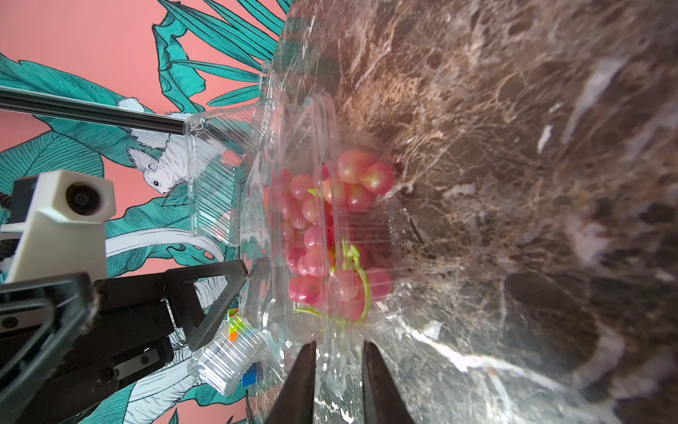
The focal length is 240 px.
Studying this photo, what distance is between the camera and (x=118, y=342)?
0.508 feet

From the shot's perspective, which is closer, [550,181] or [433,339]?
[550,181]

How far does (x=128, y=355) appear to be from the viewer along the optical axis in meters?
0.16

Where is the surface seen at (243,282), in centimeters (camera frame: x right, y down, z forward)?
(-6.9, 4.5, 17.9)

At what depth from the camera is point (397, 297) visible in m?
0.15

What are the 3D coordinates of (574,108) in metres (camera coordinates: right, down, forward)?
(0.079, -0.034, 0.078)

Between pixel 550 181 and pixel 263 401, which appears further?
pixel 263 401

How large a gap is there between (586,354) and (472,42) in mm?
121

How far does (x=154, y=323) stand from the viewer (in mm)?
179

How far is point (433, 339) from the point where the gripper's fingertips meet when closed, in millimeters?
61

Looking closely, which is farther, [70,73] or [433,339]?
[70,73]

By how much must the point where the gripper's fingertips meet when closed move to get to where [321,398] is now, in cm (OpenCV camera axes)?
(-1.5, 12.3, 14.9)

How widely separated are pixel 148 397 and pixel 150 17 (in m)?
0.77

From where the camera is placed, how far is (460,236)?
0.11 metres

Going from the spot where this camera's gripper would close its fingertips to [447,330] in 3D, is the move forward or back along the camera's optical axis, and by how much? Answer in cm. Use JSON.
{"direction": "forward", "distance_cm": 2.3}

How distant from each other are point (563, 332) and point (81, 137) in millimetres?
911

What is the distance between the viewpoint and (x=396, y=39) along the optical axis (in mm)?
151

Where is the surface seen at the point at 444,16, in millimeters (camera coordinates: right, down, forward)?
(56, -96, 121)

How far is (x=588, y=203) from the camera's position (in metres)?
0.07

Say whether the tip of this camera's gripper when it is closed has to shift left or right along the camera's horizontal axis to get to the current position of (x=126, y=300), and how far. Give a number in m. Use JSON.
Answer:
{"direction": "left", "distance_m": 0.147}

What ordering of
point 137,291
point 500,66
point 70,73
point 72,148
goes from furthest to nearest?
point 72,148, point 70,73, point 137,291, point 500,66

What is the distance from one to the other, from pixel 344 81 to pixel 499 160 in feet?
0.50

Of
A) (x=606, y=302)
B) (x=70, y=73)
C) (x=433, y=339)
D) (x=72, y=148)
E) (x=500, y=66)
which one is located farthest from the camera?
(x=72, y=148)

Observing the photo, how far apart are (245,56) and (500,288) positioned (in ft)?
1.82

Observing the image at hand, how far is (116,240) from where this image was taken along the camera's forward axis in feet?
1.97

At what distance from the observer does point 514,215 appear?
0.305 feet

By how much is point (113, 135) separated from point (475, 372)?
34.42 inches
